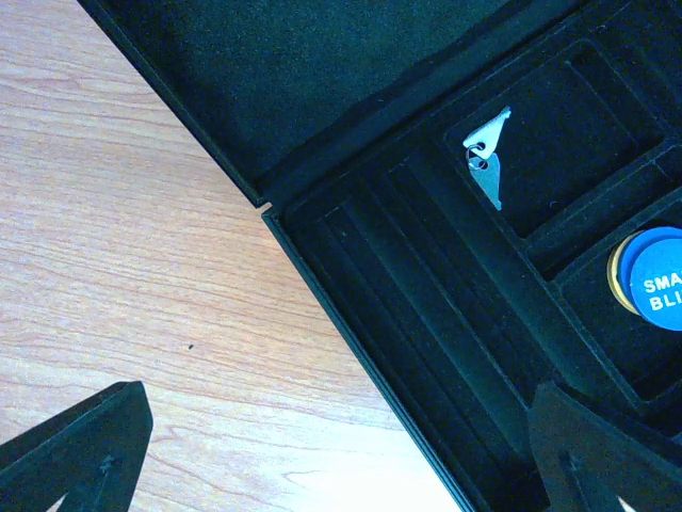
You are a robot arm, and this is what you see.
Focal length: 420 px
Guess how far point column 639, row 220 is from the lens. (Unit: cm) 21 cm
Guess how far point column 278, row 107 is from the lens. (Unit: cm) 18 cm
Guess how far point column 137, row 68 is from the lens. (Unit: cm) 13 cm
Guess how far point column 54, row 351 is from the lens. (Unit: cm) 24 cm
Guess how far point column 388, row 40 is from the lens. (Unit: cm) 18 cm
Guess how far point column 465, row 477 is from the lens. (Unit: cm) 20 cm
